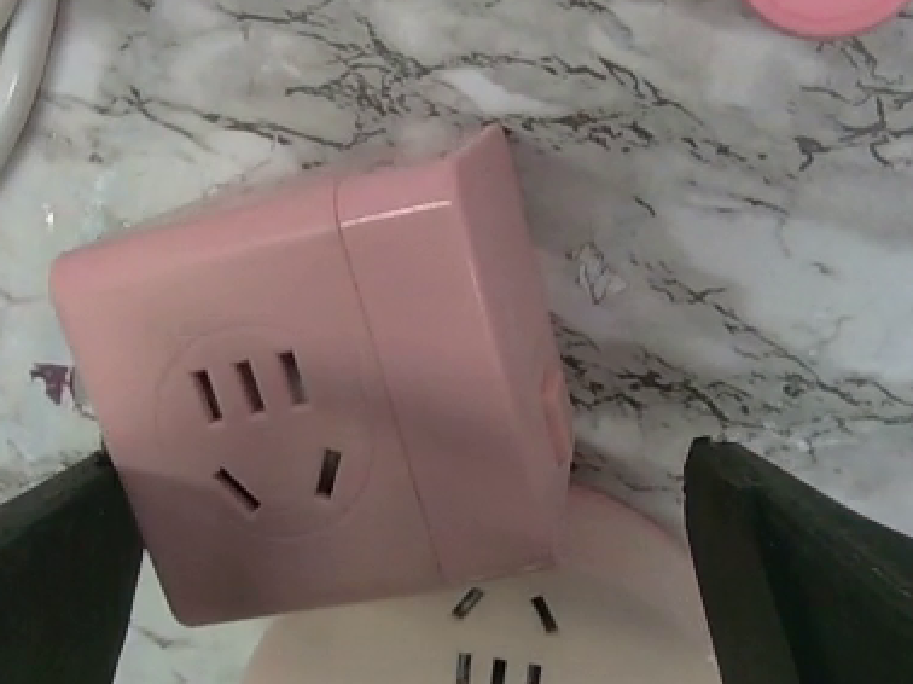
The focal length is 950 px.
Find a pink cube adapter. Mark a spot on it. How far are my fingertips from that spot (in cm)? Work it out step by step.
Where the fingertips would meet: at (421, 467), depth ≈ 14.9 cm
Pink cube adapter: at (320, 361), depth ≈ 12.4 cm
Ahead = object depth - fingertip depth = 12.4 - 14.9 = -2.5 cm
Right of the fingertips ≈ -1.2 cm
Down from the fingertips ≈ -1.7 cm
Straight-line distance = √(ahead² + right² + down²) = √((-2.5)² + (-1.2)² + (-1.7)²) = 3.3 cm
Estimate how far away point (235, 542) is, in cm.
13.5
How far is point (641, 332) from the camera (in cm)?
17.8
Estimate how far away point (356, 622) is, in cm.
17.3
